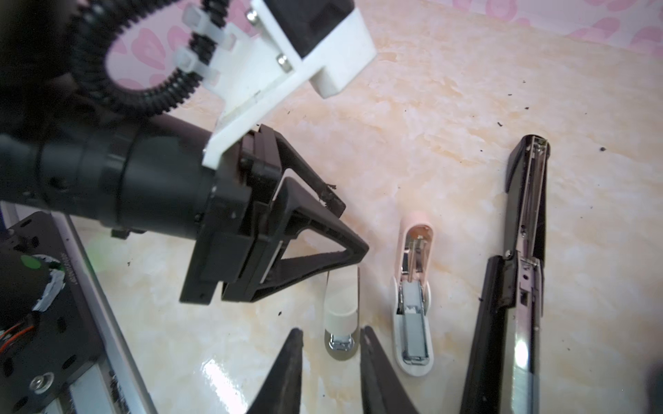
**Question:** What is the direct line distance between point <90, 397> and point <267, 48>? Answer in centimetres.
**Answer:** Close to 27.3 centimetres.

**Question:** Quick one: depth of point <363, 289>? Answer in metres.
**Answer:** Somewhere near 0.208 metres.

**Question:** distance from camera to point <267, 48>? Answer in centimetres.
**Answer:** Its depth is about 9.4 centimetres.

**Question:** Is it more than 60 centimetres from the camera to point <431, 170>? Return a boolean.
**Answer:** false

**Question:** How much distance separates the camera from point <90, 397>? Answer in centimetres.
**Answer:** Roughly 18.1 centimetres from the viewpoint.

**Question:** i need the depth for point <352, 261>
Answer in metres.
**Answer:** Its depth is about 0.157 metres.

